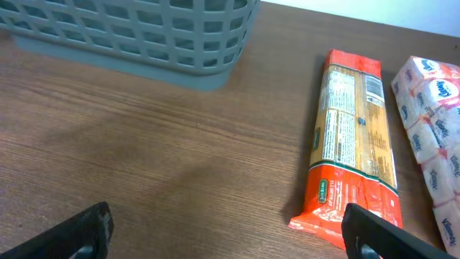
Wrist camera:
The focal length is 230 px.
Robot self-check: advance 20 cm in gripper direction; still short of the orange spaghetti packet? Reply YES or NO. NO
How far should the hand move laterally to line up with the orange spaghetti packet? right: 11 cm
